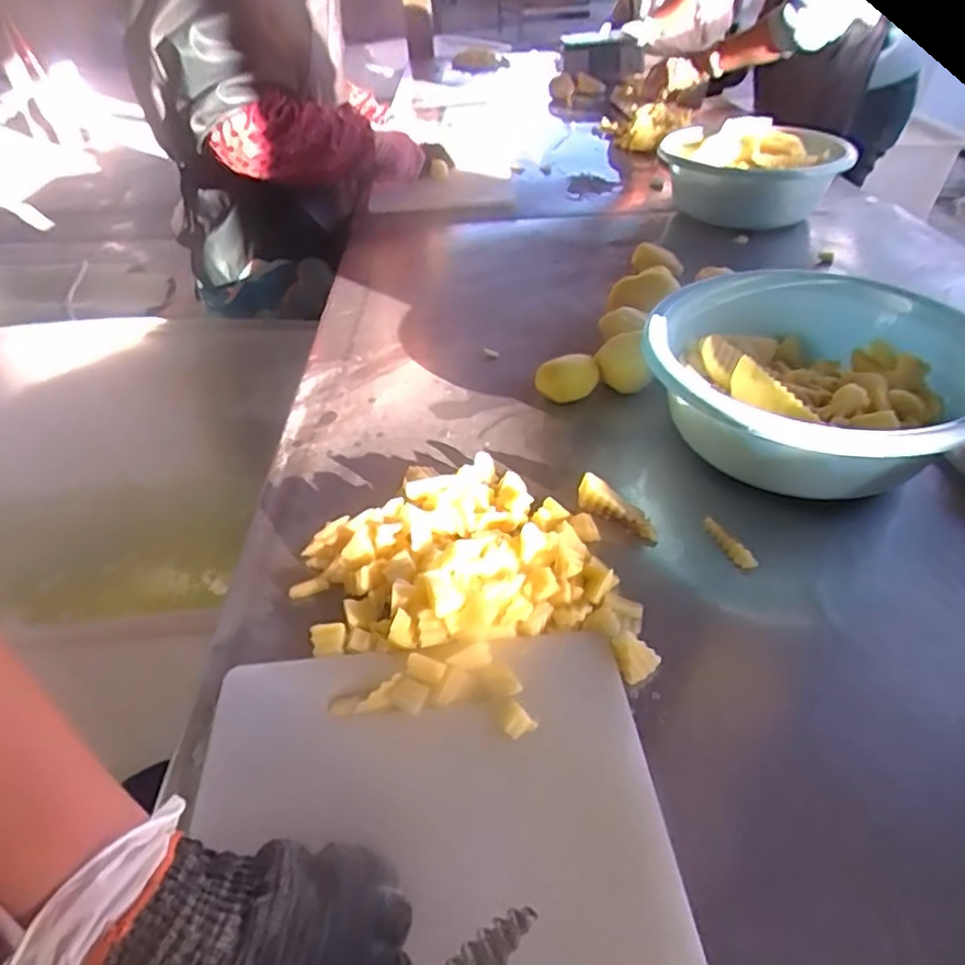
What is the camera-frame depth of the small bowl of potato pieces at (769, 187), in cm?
99.4
